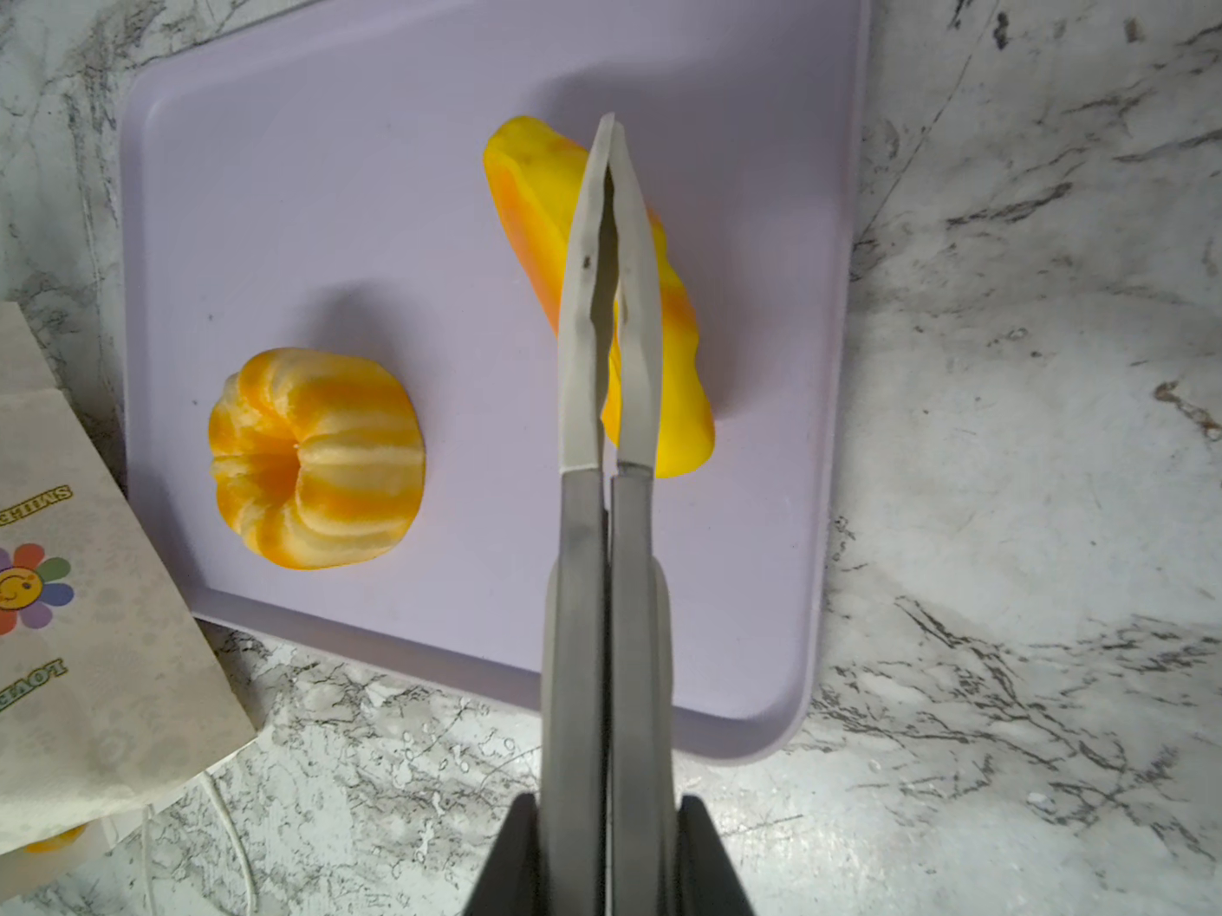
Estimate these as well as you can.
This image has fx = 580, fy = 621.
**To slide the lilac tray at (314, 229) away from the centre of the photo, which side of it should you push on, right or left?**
right

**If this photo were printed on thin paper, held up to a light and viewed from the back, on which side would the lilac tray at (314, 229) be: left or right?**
right

